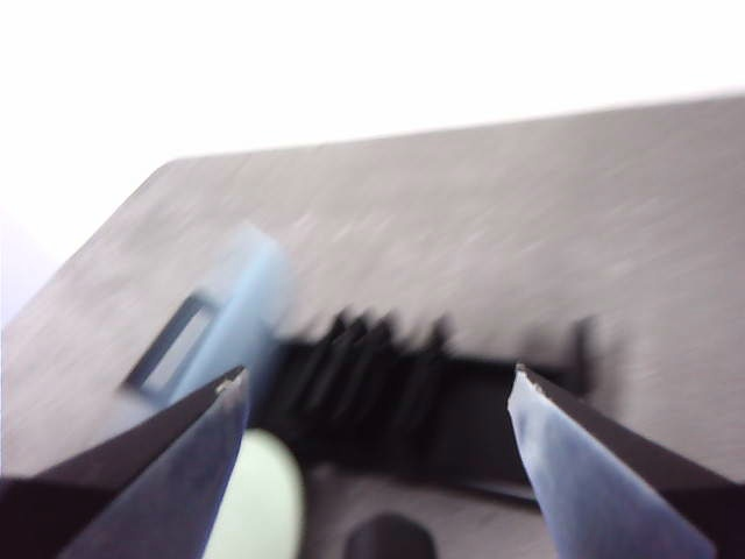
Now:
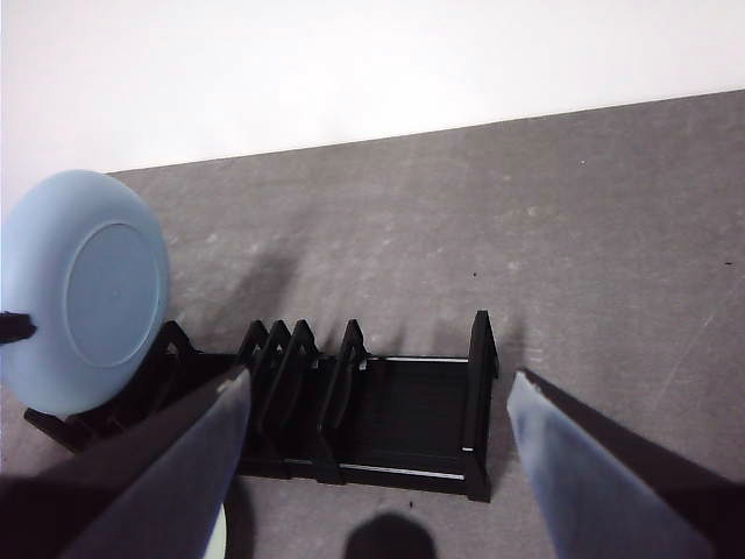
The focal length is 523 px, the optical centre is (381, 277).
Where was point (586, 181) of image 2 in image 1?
[708, 177]
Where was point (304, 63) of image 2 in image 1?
[400, 46]
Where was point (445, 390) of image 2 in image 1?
hidden
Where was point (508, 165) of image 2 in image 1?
[616, 157]
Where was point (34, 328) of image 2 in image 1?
moved
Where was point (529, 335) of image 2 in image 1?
[632, 348]
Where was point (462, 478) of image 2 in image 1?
hidden
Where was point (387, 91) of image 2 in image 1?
[485, 75]
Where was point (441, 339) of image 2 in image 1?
[531, 344]
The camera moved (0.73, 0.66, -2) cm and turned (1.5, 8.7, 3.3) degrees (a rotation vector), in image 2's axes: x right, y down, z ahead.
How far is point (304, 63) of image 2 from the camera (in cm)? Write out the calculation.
Match in image 1: (400, 46)
Lens distortion: small
Without the rotation = (400, 46) rotated by (-1.5, -8.7, -3.3) degrees = (308, 62)
Shift in x = 308 − 304 = 4 px, too small to triangulate
Estimated depth ≈ 73.7 cm
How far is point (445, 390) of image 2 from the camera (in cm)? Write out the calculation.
Match in image 1: hidden, so can't triangulate
Estimated depth ≈ 45.4 cm
